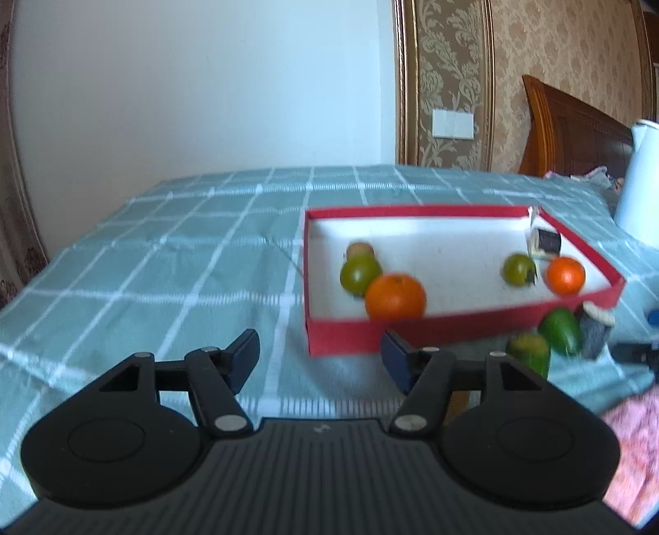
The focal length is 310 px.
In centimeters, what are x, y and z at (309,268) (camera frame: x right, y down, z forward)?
(-1.0, 0.8, 29.2)

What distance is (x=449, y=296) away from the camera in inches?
9.66

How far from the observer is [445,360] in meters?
0.089

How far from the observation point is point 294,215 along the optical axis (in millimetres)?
421

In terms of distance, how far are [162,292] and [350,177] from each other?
43.5 cm

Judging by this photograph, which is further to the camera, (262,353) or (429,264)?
(429,264)

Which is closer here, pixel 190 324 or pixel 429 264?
pixel 190 324

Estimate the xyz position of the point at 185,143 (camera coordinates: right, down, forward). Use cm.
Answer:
(-39.0, -33.9, 78.6)

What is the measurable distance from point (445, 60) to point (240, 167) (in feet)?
2.386

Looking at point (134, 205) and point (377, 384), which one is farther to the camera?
point (134, 205)

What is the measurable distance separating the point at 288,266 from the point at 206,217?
0.661 feet

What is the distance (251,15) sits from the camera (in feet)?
2.141

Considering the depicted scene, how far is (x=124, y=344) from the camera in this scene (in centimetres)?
20.3

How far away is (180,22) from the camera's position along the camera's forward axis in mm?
609

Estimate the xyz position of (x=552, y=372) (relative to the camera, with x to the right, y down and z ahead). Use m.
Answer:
(0.166, 0.080, 0.161)

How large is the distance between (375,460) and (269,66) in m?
0.924

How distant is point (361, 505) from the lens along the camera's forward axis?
3.8cm

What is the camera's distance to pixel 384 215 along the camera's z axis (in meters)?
0.347

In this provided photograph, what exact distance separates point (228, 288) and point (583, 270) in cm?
34.3

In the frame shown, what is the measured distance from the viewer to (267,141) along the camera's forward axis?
2.776ft

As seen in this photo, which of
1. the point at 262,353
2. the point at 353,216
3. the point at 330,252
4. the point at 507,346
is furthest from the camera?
the point at 353,216

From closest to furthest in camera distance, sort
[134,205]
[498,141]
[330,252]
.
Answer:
[330,252] < [134,205] < [498,141]

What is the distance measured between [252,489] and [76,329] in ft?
0.901
